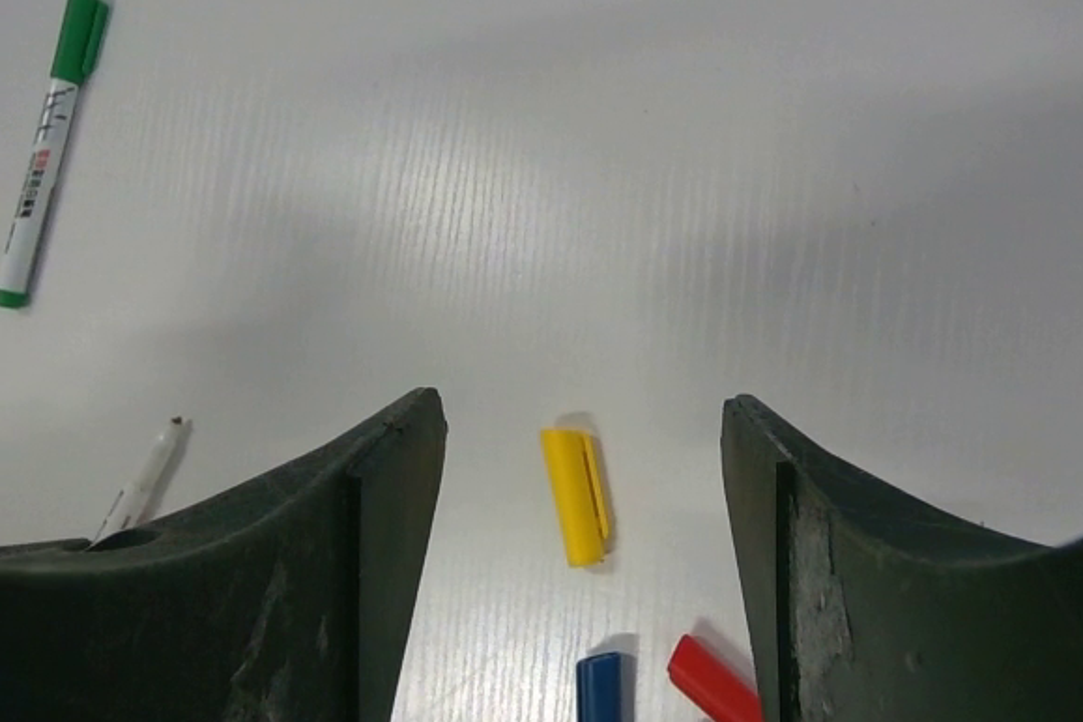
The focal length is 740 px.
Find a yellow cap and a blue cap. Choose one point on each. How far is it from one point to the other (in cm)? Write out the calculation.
Yellow cap: at (569, 453), depth ≈ 22.1 cm
Blue cap: at (599, 672), depth ≈ 21.0 cm
Offset across the image ≈ 6.2 cm
Depth offset = 22.1 - 21.0 = 1.1 cm
Straight-line distance = √(offset across the image² + depth offset²) = √(6.2² + 1.1²) = 6.3 cm
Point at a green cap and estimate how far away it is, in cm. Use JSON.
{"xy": [83, 23], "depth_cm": 31.2}
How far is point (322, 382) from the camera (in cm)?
26.0
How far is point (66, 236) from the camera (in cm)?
30.8
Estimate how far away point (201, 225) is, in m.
0.286
